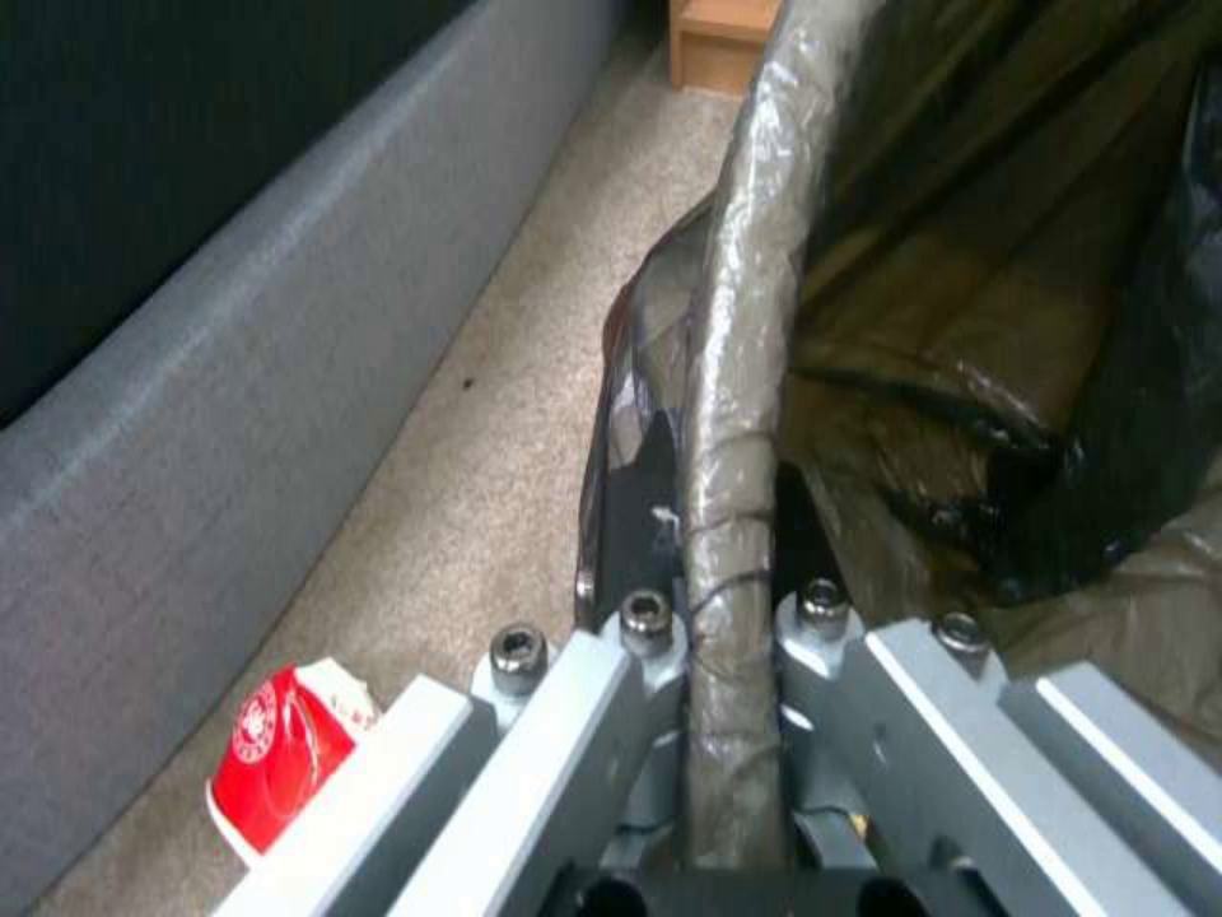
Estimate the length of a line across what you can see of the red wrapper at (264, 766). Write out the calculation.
Physical size ≈ 12.2 cm
Endpoints: (215, 823), (348, 671)
Size in pixels = √((348 − 215)² + (823 − 671)²) = 202 px
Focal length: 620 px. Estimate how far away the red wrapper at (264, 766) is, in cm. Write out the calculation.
Distance from the camera = focal length × physical size ÷ size in pixels = 620 × 12.2 ÷ 202 = 37.4 cm
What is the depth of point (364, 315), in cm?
46.1
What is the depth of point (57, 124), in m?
0.284
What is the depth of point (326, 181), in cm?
40.3
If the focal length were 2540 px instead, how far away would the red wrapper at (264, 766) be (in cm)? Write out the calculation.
Distance from the camera = focal length × physical size ÷ size in pixels = 2540 × 12.2 ÷ 202 = 153.4 cm
